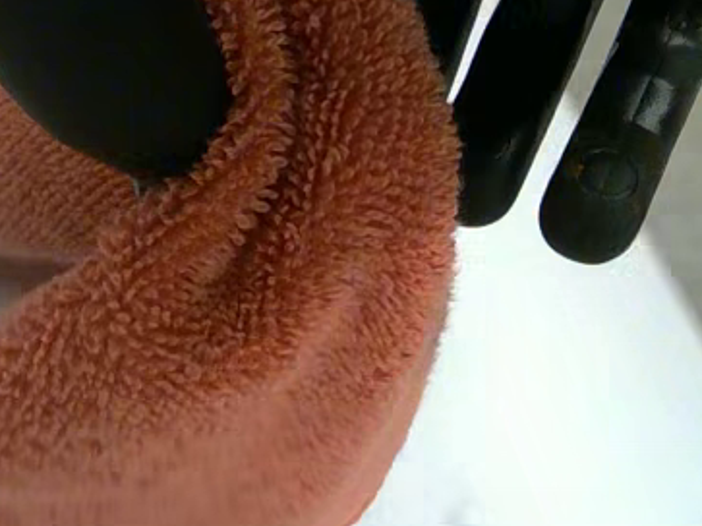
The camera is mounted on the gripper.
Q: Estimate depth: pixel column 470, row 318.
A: 17.8 inches
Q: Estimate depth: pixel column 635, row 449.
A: 20.2 inches
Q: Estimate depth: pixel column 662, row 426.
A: 21.7 inches
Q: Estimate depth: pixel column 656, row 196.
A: 26.1 inches
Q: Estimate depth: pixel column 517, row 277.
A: 19.8 inches
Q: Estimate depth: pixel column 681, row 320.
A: 25.7 inches
